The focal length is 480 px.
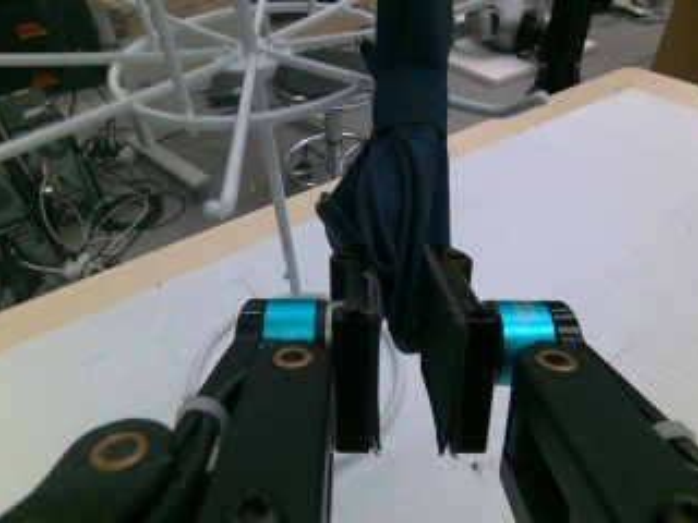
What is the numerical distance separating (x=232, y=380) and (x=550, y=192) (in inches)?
16.62

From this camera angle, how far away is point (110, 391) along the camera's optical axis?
307 mm

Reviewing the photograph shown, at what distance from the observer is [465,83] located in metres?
2.137

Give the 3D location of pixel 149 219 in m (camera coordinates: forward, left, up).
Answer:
(1.547, 0.651, 0.139)

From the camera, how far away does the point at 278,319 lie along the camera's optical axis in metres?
0.086

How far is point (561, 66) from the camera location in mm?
1403

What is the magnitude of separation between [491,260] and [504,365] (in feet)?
1.005

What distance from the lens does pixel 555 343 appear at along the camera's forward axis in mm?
76

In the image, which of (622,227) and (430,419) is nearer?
(430,419)

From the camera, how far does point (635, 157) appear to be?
0.466 m

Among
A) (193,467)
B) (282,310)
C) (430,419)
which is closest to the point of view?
(193,467)

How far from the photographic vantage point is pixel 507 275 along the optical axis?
361 mm

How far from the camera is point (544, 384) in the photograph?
0.065 m

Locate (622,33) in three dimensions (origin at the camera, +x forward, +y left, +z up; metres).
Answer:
(2.479, -1.451, 1.208)

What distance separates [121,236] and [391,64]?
1530 millimetres

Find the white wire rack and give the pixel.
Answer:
(241, 134)

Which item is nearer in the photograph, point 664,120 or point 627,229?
point 627,229

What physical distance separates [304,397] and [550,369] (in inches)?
1.40
